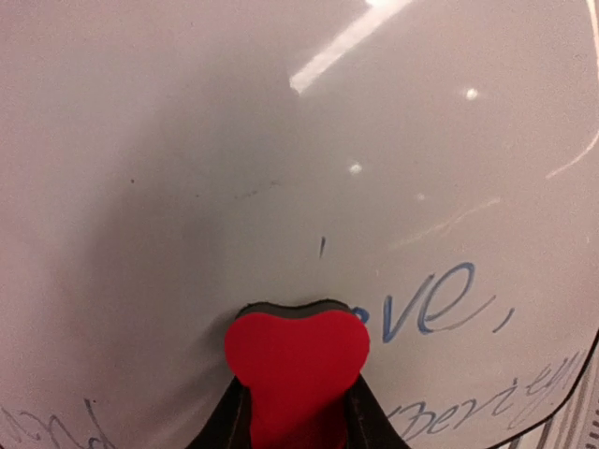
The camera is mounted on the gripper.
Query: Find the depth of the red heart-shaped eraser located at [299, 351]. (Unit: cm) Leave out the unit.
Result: 7.8
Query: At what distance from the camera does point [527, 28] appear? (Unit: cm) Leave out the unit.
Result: 7.4
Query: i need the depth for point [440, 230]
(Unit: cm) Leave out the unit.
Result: 9.2
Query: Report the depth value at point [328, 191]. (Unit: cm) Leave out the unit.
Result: 8.5
